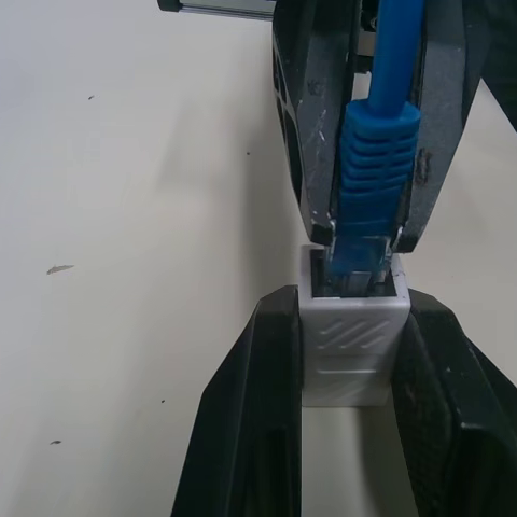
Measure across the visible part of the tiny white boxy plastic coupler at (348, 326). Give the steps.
Physical size ≈ 1.9 cm
Edges: (302, 326), (403, 326)
Apparent size = 403 - 302 = 101 px
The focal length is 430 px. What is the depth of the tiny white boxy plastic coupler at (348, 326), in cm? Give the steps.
Depth = focal length * physical size / apparent size = 430 * 1.9 / 101 = 8.1 cm
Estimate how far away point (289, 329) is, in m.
0.073
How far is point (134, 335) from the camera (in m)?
0.102
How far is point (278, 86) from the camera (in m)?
0.078
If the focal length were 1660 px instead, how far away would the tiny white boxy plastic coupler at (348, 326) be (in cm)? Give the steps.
Depth = focal length * physical size / apparent size = 1660 * 1.9 / 101 = 31.2 cm
